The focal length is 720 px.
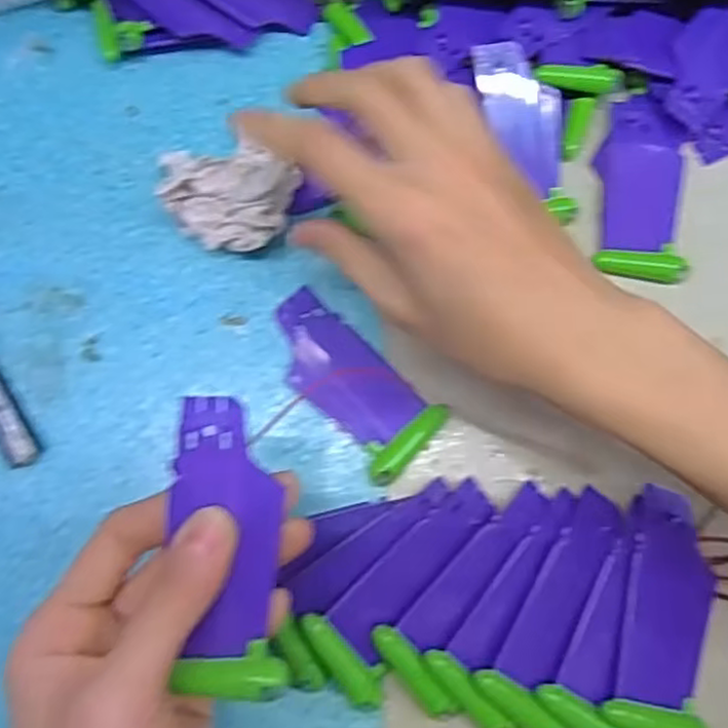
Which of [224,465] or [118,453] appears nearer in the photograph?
[224,465]

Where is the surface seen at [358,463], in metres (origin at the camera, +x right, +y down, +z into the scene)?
(-0.002, 0.041, 0.330)

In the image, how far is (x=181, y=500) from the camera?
24.8cm

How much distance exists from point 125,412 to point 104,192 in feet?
0.366

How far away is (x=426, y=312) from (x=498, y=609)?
0.130 meters

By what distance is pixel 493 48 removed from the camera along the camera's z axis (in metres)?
0.331

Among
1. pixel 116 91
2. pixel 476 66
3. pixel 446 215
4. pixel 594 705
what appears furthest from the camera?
pixel 116 91

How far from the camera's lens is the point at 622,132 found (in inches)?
13.59

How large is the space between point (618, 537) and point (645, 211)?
150mm

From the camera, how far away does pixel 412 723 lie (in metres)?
0.310

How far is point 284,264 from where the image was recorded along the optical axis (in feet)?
1.130

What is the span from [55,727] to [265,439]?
13.6 cm

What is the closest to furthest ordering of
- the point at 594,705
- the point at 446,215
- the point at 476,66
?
the point at 446,215 < the point at 594,705 < the point at 476,66

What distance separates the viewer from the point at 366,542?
31.3 cm

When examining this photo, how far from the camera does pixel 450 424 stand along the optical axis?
0.334 m

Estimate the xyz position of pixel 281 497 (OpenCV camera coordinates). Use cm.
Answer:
(-2.7, 4.1, 24.9)

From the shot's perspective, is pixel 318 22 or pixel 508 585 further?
pixel 318 22

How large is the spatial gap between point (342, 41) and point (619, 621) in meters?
0.293

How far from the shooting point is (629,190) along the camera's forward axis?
343 mm

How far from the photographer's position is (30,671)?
23.5cm

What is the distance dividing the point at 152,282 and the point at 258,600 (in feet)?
0.546

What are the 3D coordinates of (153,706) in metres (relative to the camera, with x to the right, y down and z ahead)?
(-0.058, 0.092, 0.221)

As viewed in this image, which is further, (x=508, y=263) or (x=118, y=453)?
(x=118, y=453)
